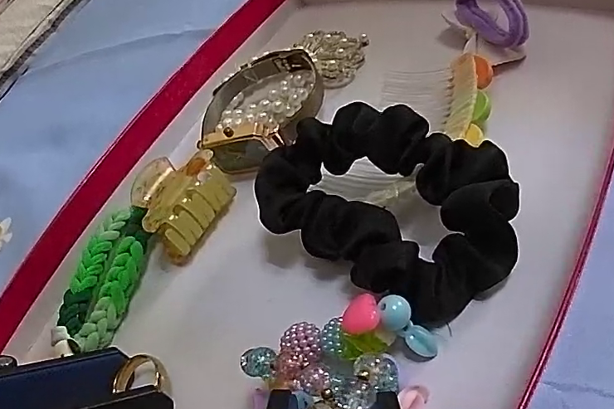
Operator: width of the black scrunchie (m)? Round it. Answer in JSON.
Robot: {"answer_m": 0.05}
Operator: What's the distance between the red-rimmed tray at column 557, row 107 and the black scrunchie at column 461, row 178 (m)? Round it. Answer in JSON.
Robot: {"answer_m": 0.07}
